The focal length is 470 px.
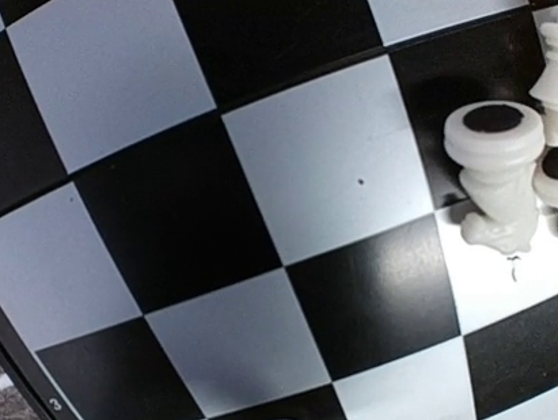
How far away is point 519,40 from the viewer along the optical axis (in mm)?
78

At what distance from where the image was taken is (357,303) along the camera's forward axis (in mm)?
94

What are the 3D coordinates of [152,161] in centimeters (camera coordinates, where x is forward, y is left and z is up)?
(8.3, 2.3, 0.9)

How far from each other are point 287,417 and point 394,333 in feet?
0.109

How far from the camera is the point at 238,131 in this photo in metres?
0.082

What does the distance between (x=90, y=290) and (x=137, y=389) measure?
0.090 feet

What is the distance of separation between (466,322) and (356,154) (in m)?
0.047

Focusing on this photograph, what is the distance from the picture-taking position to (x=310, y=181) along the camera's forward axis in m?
0.085

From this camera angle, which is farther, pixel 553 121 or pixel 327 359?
pixel 327 359

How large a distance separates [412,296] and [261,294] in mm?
32

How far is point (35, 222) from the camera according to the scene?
0.086 meters

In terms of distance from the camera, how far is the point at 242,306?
93 mm

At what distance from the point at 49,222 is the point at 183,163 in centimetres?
3.1

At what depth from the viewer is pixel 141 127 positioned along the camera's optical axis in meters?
0.081

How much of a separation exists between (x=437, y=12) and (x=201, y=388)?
0.303ft

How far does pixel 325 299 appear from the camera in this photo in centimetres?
9.3

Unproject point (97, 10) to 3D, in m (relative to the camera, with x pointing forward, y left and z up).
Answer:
(0.074, 0.032, 0.036)

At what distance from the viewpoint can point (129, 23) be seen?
0.075 metres

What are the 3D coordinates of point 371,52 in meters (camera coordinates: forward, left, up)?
(0.078, -0.016, 0.028)
